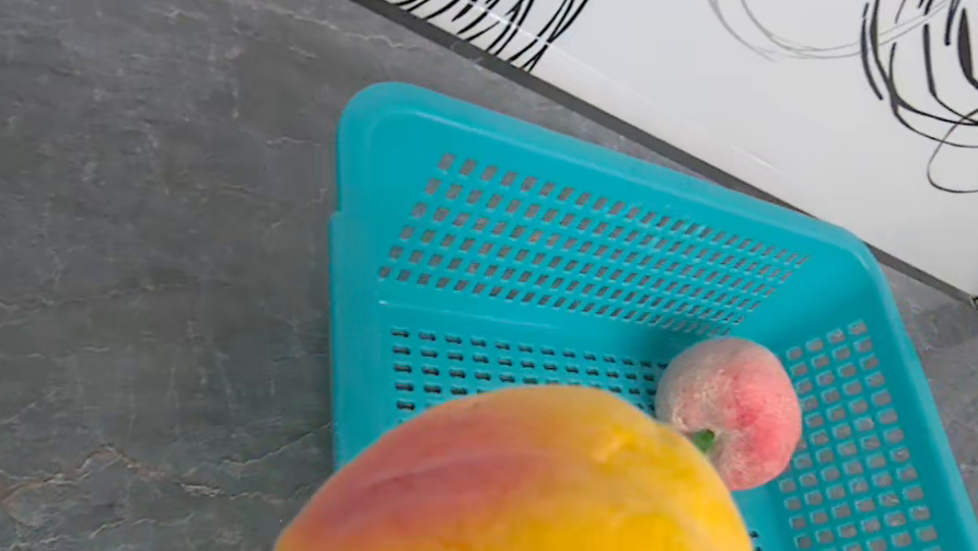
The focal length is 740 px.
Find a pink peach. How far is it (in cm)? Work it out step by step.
Pixel: (729, 401)
Endpoints: (683, 353), (789, 458)
Size in pixels = √((789 − 683)² + (458 − 353)²) = 149 px
Actual size ≈ 7.7 cm
Distance from the camera = focal length × actual size ÷ size in pixels = 740 × 7.7 ÷ 149 = 38.2 cm
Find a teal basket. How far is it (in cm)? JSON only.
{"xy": [532, 259], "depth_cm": 37.3}
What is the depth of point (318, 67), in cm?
40.8
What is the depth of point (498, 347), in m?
0.396
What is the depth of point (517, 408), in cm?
9.9
